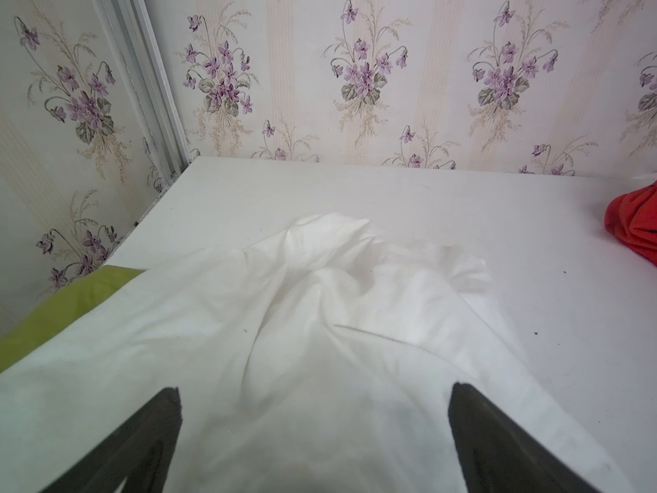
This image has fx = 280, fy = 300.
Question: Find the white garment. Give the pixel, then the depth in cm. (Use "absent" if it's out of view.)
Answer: (313,319), 18.3 centimetres

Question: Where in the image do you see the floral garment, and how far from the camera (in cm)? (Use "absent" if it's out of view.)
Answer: absent

